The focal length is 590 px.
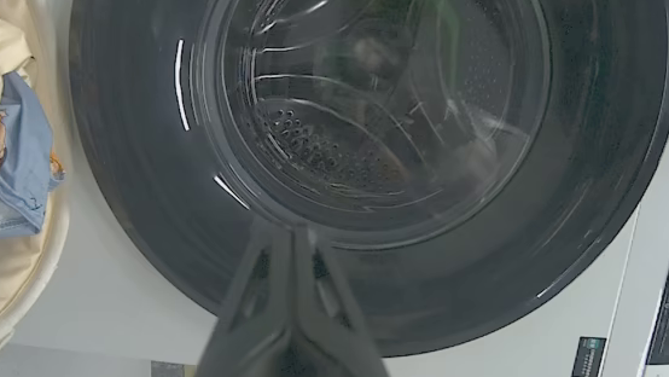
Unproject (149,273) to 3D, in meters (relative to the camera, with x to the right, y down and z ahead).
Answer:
(-0.185, 0.086, 0.587)

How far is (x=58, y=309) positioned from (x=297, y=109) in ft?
1.093

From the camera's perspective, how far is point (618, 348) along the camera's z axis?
21.90 inches

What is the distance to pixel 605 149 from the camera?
0.478 m

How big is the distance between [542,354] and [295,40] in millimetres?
366

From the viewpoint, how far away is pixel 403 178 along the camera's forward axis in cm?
53.4

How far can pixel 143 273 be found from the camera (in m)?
0.589

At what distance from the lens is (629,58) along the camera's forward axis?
1.484 ft

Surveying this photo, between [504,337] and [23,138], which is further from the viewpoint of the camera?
[504,337]

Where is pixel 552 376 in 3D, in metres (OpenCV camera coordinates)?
(0.204, 0.177, 0.566)

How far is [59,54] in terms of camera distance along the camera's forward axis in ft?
1.668

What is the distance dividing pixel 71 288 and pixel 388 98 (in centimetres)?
37.4

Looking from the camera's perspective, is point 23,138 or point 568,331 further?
point 568,331

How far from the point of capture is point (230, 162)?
0.542 m

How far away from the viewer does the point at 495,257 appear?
1.702 ft

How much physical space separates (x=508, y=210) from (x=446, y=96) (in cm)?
11.1

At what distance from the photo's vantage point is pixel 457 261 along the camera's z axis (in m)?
0.527

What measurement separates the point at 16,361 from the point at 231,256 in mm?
499

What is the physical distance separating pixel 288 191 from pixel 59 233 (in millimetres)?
206

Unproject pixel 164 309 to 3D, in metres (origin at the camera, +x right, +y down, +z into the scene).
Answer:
(-0.173, 0.125, 0.601)
